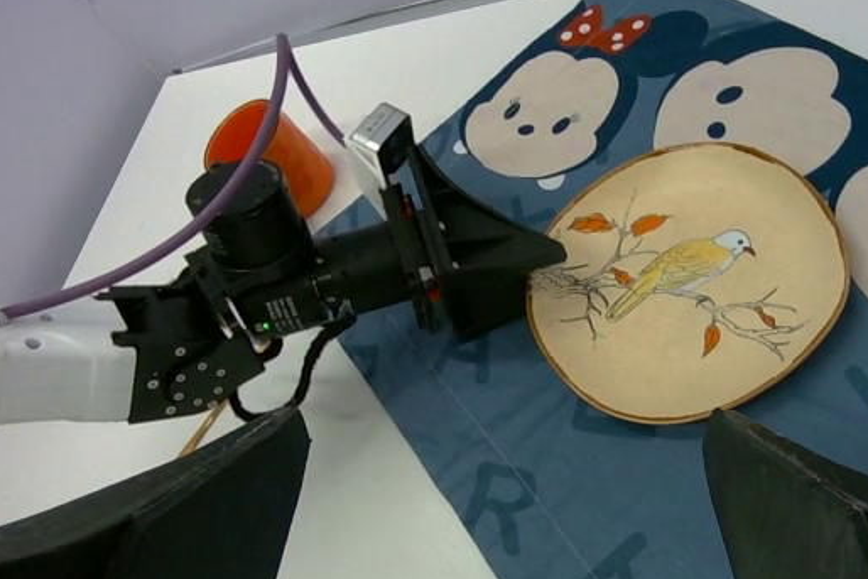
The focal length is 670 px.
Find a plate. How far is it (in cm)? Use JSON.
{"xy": [699, 286], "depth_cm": 42.7}
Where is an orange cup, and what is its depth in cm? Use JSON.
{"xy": [306, 167], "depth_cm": 61.7}
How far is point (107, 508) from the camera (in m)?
0.087
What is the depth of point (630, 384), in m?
0.417
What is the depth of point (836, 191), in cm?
42.3
